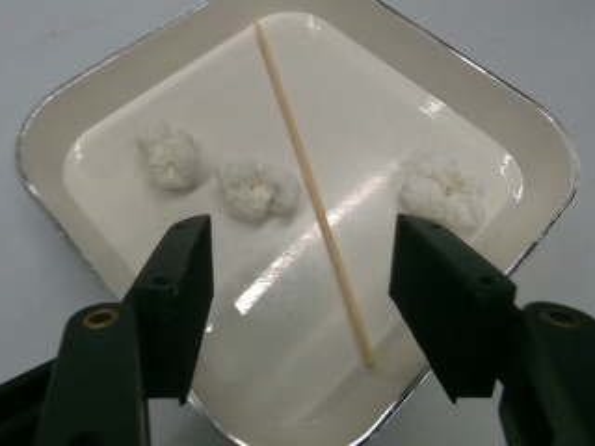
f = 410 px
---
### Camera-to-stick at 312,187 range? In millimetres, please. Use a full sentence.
From the viewpoint of this photo, the stick at 312,187 is 148 mm away.

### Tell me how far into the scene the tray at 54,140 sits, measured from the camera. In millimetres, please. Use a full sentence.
The camera is separated from the tray at 54,140 by 139 mm.

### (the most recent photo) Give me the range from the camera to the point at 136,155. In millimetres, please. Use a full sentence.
The distance between the lens and the point at 136,155 is 148 mm.

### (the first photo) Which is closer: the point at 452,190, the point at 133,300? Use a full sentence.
Of the point at 452,190 and the point at 133,300, nearest the camera position is the point at 133,300.

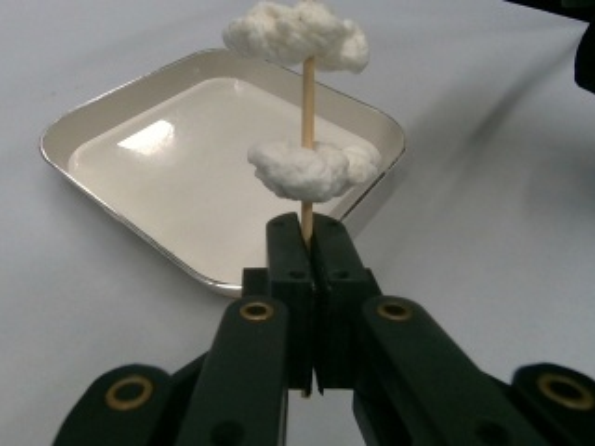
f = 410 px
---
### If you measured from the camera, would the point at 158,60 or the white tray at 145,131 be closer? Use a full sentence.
For the point at 158,60 versus the white tray at 145,131, closer to the camera is the white tray at 145,131.

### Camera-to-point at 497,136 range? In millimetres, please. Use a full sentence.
The camera is separated from the point at 497,136 by 270 mm.

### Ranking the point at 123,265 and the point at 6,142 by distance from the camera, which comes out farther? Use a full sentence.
Of the point at 123,265 and the point at 6,142, the one sitting further away is the point at 6,142.

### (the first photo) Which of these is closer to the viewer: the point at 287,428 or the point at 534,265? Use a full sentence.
Between the point at 287,428 and the point at 534,265, the one closer to the camera is the point at 287,428.

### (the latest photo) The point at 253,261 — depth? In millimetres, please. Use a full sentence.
The distance between the lens and the point at 253,261 is 177 mm.

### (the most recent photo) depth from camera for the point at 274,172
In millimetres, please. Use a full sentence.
The depth of the point at 274,172 is 95 mm.

